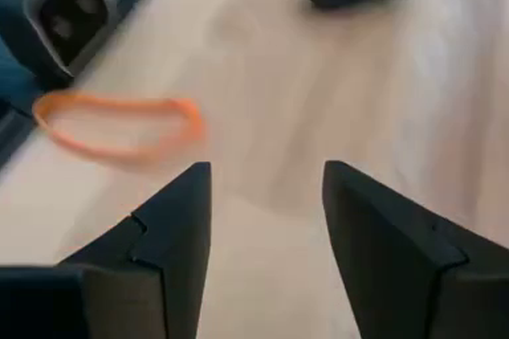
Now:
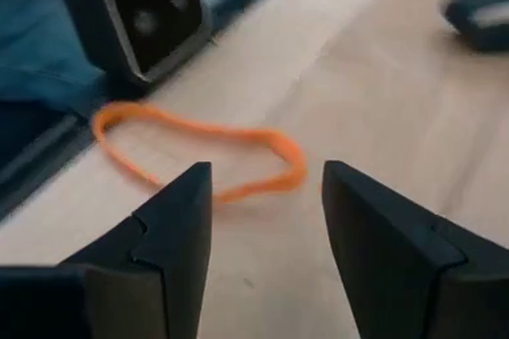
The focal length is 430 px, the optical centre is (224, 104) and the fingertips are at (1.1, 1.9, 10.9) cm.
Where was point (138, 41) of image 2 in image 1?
[60, 44]
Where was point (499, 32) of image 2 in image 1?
out of view
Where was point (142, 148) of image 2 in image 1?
[78, 127]
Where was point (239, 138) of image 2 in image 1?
[153, 108]
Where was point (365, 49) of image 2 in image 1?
[241, 19]
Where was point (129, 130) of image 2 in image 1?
[64, 114]
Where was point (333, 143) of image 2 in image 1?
[222, 101]
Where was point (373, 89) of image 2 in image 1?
[249, 53]
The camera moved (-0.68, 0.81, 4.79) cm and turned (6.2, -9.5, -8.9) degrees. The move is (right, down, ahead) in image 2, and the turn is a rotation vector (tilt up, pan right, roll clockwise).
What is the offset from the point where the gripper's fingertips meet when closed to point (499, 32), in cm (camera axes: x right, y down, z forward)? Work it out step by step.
Same point in image 1: out of view, so can't triangulate
Depth ≈ 16.5 cm
Right of the camera = (x - centre x) × depth / focal length = (499 - 224) × 16.5 / 430 = 10.6 cm
Down from the camera = (y - centre y) × depth / focal length = (32 - 104) × 16.5 / 430 = -2.8 cm
From the fingertips = (right, down, depth) - fingertips = (10.6, -2.8, 16.5) - (1.1, 1.9, 10.9) = (9.5, -4.7, 5.6) cm
Would the fingertips close on that exact spot? no
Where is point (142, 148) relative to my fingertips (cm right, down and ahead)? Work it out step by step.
Same point in image 1: (78, 127)
Lens distortion: small
Corrected for the turn = (78, 127) rotated by (-6.2, 9.5, 8.9) degrees = (148, 155)
Shift in y = 155 - 148 = 7 px, too small to triangulate
Depth ≈ 15.4 cm
Right of the camera = (x - centre x) × depth / focal length = (142 - 224) × 15.4 / 430 = -2.9 cm
Down from the camera = (y - centre y) × depth / focal length = (148 - 104) × 15.4 / 430 = 1.6 cm
From the fingertips = (right, down, depth) - fingertips = (-2.9, 1.6, 15.4) - (1.1, 1.9, 10.9) = (-4.0, -0.3, 4.5) cm
Would the fingertips close on that exact spot? no
